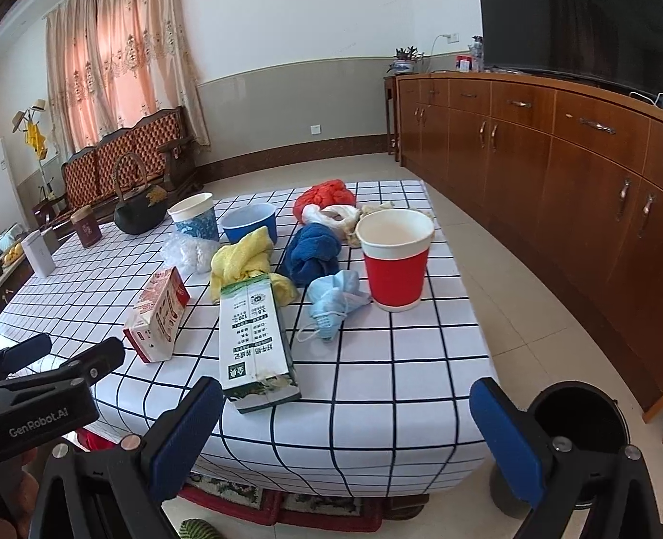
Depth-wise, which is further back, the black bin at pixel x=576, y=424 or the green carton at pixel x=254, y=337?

It's the black bin.

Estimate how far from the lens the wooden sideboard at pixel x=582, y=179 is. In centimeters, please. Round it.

Looks like 64 cm.

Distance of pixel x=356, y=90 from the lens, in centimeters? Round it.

Maybe 235 cm.

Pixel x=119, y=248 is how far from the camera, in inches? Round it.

I'd say 22 in.

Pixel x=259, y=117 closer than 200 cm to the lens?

No.

